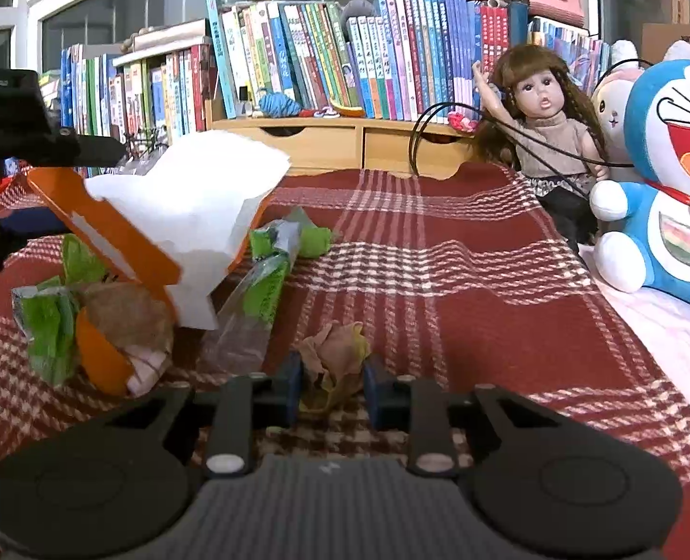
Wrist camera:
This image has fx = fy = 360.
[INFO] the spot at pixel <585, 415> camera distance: 13.8 centimeters.
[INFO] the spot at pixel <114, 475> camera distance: 4.5 centimeters.
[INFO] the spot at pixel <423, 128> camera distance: 49.3 centimeters.
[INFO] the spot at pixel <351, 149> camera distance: 52.9 centimeters.
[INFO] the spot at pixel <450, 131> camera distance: 49.3 centimeters.
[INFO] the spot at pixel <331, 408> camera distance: 14.0 centimeters.
